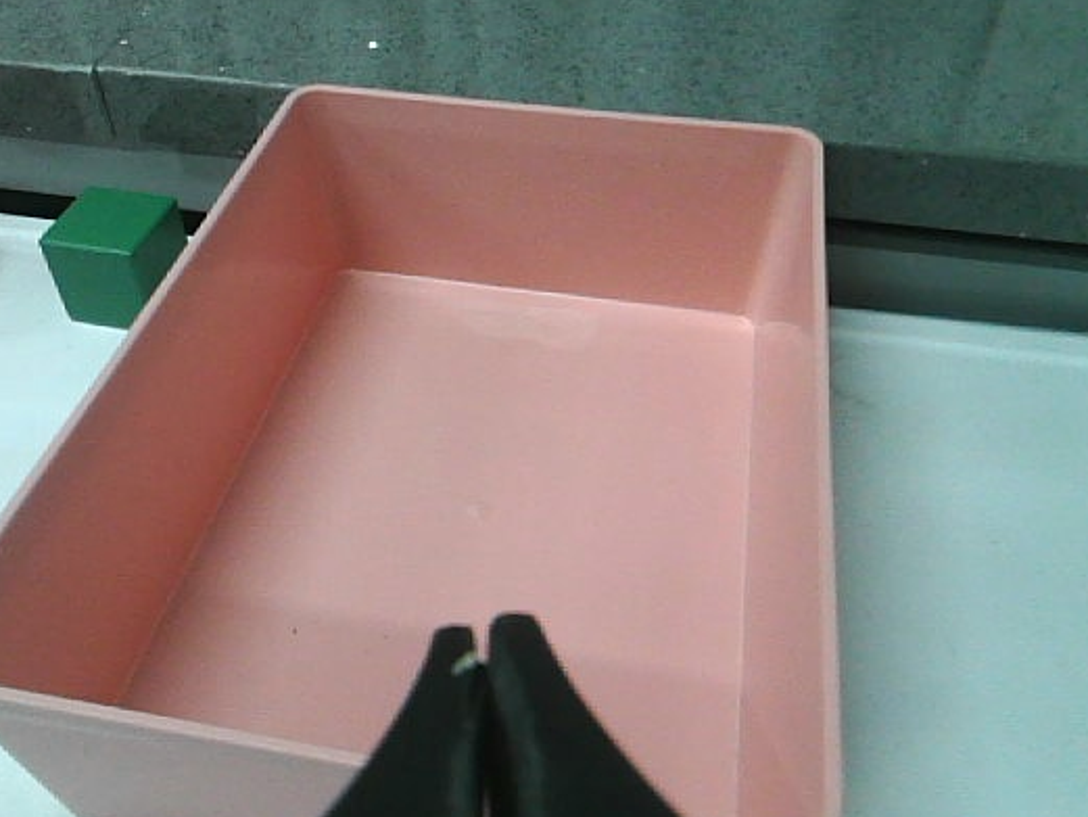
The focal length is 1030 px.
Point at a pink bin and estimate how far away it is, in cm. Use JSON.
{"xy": [477, 360], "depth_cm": 49.5}
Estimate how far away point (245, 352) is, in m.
0.442
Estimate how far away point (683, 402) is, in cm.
47.5
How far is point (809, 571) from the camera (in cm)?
30.5
